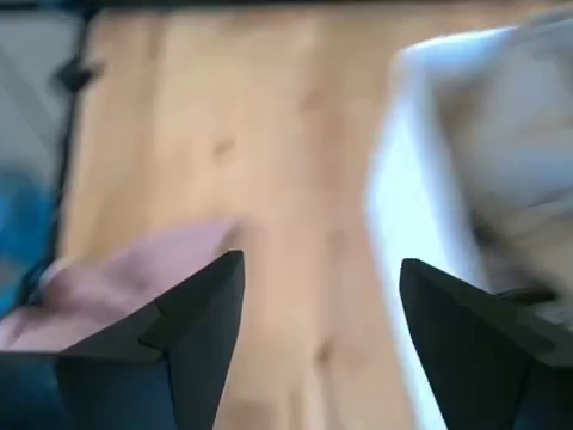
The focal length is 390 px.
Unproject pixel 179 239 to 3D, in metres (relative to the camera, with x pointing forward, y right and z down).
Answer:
(0.429, -0.118, 0.027)

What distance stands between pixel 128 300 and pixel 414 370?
11.77 inches

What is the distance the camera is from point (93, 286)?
1.321 ft

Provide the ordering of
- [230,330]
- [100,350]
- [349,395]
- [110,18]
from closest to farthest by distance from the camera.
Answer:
[100,350] < [230,330] < [349,395] < [110,18]

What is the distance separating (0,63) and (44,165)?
18.1cm

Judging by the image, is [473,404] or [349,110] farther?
[349,110]

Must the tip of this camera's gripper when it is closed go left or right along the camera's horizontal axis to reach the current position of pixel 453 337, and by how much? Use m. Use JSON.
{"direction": "right", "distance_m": 0.023}

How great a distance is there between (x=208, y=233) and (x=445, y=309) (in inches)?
14.62

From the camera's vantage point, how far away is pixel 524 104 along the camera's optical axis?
0.851 feet

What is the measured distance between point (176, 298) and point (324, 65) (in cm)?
48.3

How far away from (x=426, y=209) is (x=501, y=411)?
0.642 ft

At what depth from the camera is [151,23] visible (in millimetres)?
534

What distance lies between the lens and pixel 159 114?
49.0 cm

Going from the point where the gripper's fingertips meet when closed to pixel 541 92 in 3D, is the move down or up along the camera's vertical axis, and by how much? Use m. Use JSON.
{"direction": "up", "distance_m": 0.101}

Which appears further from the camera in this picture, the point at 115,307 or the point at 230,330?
the point at 115,307

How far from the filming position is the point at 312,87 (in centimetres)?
49.7

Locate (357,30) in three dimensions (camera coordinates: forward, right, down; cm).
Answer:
(51.9, 9.5, -24.7)

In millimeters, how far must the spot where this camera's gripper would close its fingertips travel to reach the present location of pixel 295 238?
328

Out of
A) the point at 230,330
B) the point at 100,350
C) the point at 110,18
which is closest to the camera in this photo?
the point at 100,350

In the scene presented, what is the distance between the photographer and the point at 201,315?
0.072 meters

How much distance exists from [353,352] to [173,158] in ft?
0.995

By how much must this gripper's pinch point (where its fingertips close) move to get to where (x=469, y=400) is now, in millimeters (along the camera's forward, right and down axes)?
(-35, 24, 17)

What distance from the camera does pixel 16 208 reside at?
458 millimetres

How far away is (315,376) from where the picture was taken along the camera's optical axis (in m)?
0.390

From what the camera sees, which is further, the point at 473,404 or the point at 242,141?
the point at 242,141

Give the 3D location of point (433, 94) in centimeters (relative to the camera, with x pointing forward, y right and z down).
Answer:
(26.2, 10.0, -8.1)

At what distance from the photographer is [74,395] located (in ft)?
0.120
